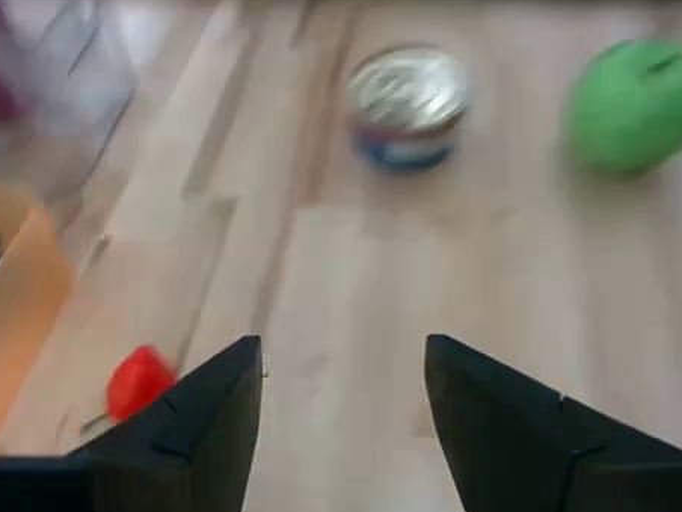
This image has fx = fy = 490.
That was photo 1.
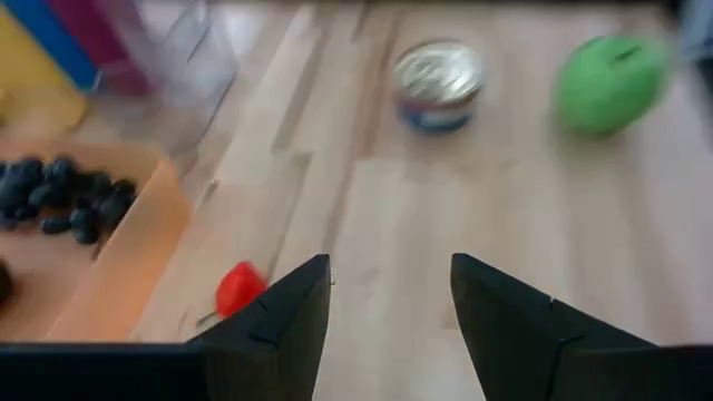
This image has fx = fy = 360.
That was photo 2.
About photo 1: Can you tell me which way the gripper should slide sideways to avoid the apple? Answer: left
